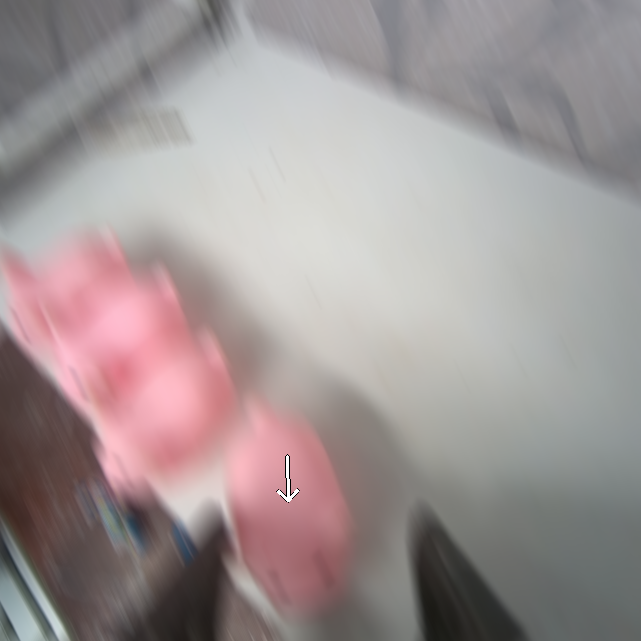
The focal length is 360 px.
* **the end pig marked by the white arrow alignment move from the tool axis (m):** left by 0.01; up by 0.01
